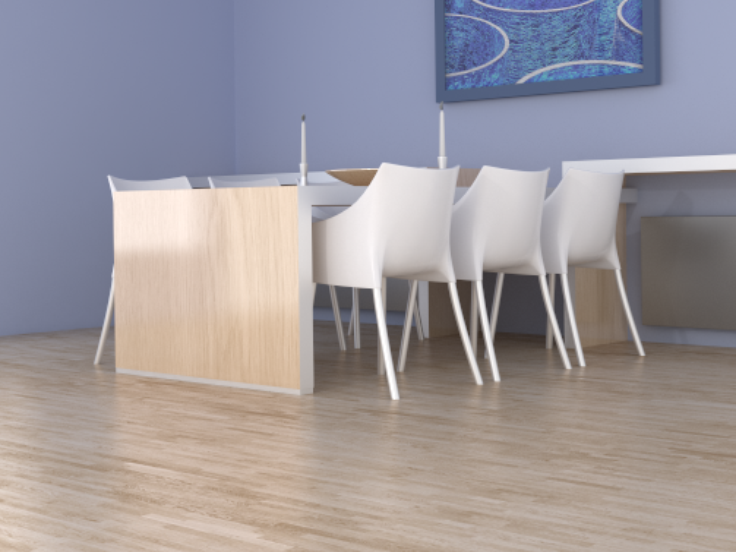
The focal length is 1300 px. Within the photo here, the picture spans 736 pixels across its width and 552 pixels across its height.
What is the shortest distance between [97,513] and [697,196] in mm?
3994

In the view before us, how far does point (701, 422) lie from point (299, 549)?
1831mm

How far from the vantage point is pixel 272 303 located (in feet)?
14.9

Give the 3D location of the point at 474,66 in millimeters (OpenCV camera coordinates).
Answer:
(546, -1077, 6693)

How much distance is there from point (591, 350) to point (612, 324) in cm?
38

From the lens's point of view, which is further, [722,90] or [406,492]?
[722,90]

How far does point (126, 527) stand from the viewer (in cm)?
260

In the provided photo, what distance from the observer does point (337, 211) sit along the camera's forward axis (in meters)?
6.48

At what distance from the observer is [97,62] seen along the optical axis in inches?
280

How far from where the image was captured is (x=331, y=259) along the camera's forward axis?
4557mm

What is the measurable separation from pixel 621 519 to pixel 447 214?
210cm

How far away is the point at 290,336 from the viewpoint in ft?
14.7

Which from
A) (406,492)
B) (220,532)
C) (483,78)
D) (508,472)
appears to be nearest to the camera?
(220,532)

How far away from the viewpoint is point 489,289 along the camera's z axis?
22.3 feet

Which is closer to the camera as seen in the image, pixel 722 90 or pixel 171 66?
pixel 722 90

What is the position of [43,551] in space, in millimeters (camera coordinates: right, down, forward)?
(-607, 514, 2411)

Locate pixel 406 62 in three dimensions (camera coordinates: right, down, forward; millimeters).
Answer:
(206, -1164, 7062)

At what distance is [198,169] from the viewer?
771 cm

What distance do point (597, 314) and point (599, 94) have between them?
108 centimetres

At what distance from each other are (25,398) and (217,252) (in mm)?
862

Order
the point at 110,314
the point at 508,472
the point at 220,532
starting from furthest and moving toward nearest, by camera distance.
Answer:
the point at 110,314 > the point at 508,472 > the point at 220,532

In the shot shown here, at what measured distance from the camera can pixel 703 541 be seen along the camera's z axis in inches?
99.5
